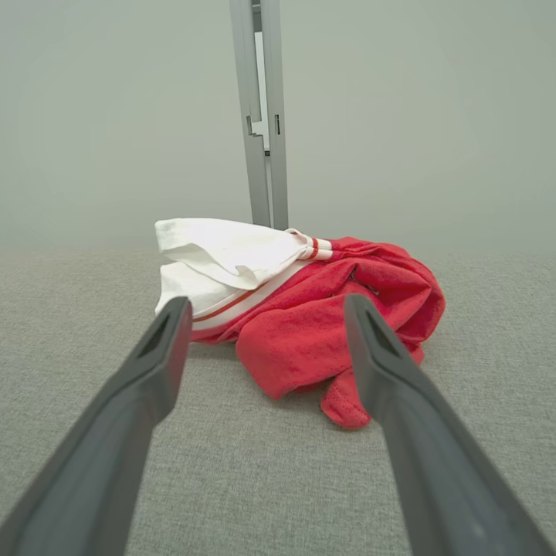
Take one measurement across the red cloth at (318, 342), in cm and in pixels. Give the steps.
Physical size ≈ 13.7 cm
Edges: (271, 397), (401, 248)
Size in pixels = sqrt((401 - 271)^2 + (397 - 248)^2) = 198 px
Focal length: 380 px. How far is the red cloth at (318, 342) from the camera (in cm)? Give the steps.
Distance from the camera = focal length * physical size / size in pixels = 380 * 13.7 / 198 = 26.3 cm
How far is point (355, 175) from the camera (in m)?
0.73
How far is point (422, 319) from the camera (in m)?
0.27
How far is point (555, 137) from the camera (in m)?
0.63
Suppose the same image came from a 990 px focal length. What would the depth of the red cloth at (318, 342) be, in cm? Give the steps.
Distance from the camera = focal length * physical size / size in pixels = 990 * 13.7 / 198 = 68.5 cm
